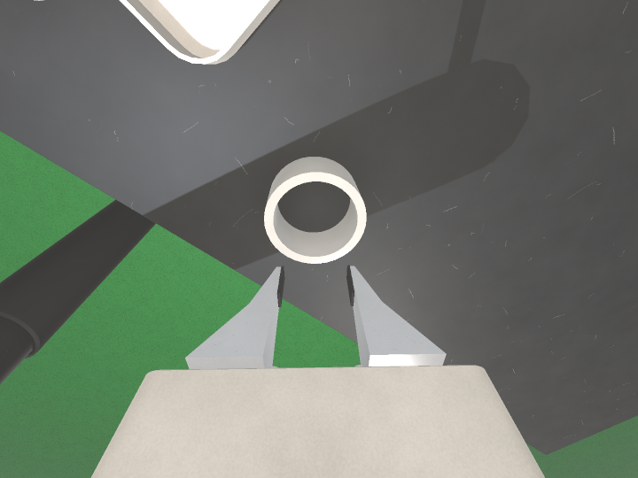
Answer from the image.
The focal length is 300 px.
From this vantage point, how far off is point 114,161?
1) 27.7 centimetres 2) 16.9 centimetres
Answer:
1
Depth of point 43,215 from the viewer?
1) 483.3 centimetres 2) 113.4 centimetres 3) 234.1 centimetres
Answer:
2
Nearer to camera: point 536,140, or point 52,443?
1) point 536,140 2) point 52,443
Answer:
1
How much distance separates the camera from point 179,256?
1) 273.1 centimetres 2) 125.6 centimetres 3) 593.9 centimetres 4) 57.8 centimetres
Answer:
2
Does point 175,335 appear closer to the camera than point 539,78 in this picture?
1) Yes 2) No
Answer:
2
